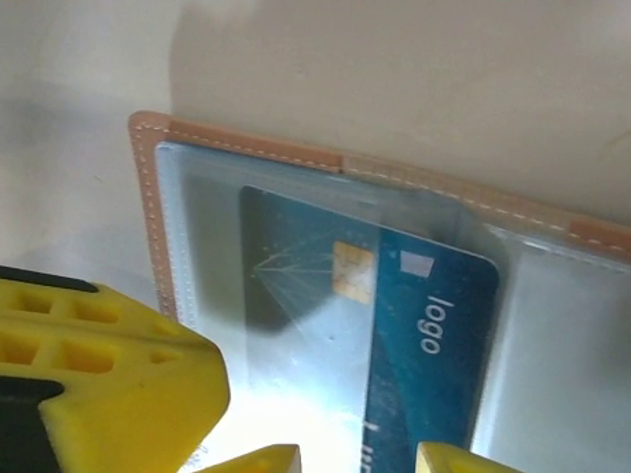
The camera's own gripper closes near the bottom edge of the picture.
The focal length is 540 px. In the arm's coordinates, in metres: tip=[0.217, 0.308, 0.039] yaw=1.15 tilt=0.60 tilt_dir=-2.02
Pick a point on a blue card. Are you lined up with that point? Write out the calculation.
Blue card: at (430, 360)
Going straight down, the gripper lands at: (406, 419)
Error right in the image ≈ 0.003 m
Error up in the image ≈ 0.015 m
Image right, in the arm's axes = (cos(yaw), sin(yaw)) = (cos(1.15), sin(1.15)) = (0.408, 0.913)
Image up, in the arm's axes = (-sin(yaw), cos(yaw)) = (-0.913, 0.408)
Move = error right · image right + error up · image up = 0.003 · (0.408, 0.913) + 0.015 · (-0.913, 0.408) = (-0.012, 0.009) m
Target = tip + move = (0.217, 0.308) + (-0.012, 0.009) = (0.205, 0.317) m
Distance to move = √((-0.012)² + 0.009²) = 0.015 m
Lined up (within 0.02 m)? 0.015 < 0.02, so yes
